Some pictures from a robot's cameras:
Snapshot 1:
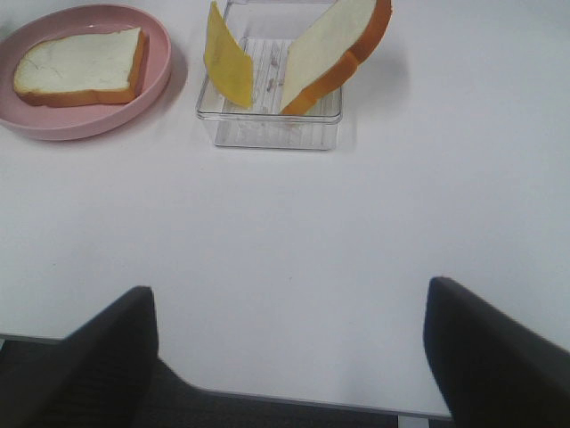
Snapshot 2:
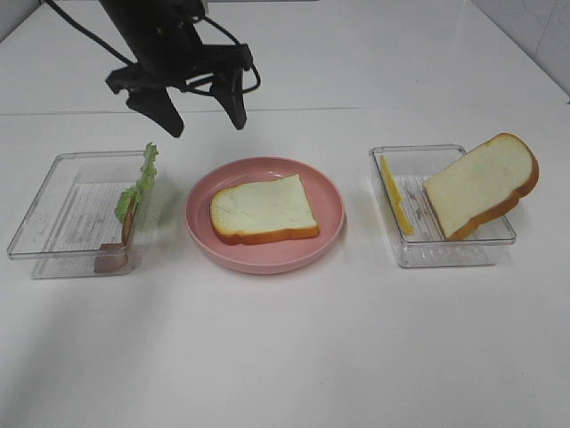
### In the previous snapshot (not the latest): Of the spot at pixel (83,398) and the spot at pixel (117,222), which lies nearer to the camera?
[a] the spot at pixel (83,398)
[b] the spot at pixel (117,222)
[a]

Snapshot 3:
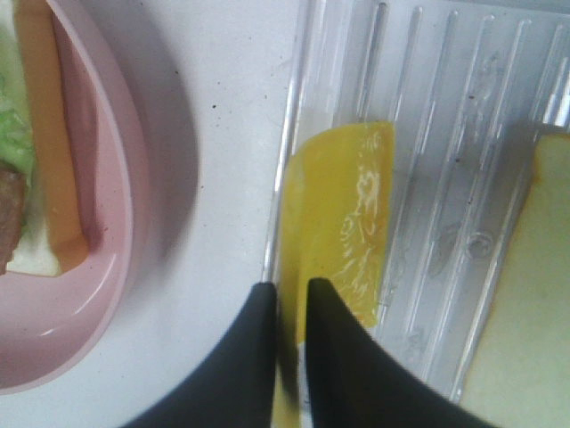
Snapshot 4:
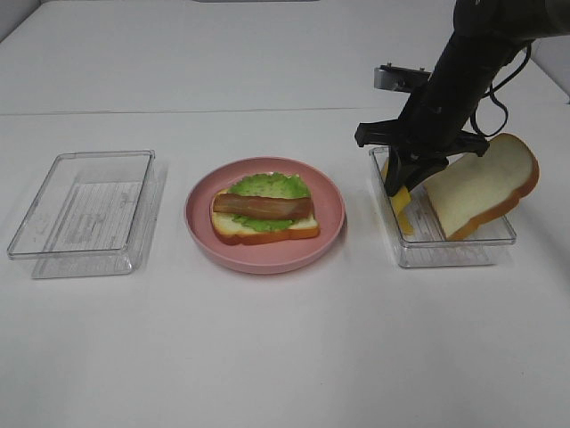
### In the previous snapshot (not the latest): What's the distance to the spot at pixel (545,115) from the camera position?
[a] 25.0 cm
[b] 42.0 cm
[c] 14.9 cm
[c]

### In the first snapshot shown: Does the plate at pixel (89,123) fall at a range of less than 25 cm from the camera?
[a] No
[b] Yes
[a]

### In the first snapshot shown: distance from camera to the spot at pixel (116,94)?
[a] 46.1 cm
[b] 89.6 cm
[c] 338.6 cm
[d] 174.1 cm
[a]

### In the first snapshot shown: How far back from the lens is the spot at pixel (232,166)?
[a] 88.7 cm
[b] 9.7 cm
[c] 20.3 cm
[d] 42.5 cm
[d]

